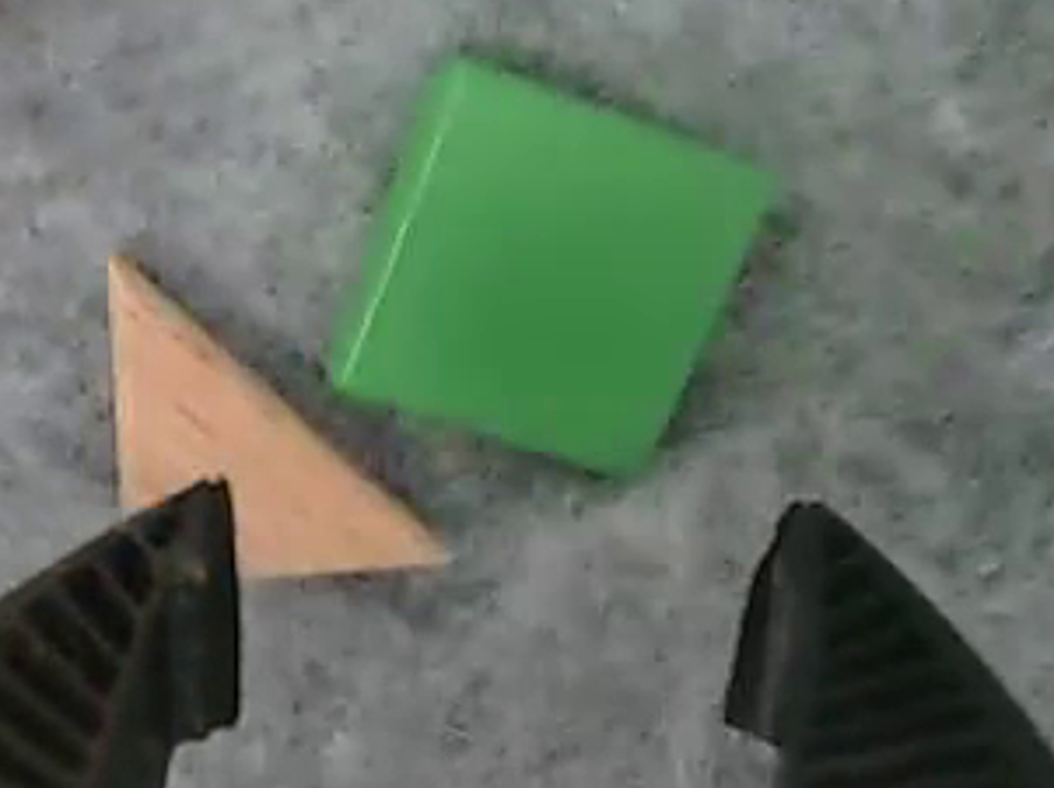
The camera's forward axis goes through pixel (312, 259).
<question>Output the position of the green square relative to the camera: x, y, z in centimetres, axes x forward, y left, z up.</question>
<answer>15.8, -2.4, 0.2</answer>
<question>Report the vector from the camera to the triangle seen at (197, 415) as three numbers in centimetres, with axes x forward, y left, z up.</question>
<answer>16.6, 1.2, -1.5</answer>
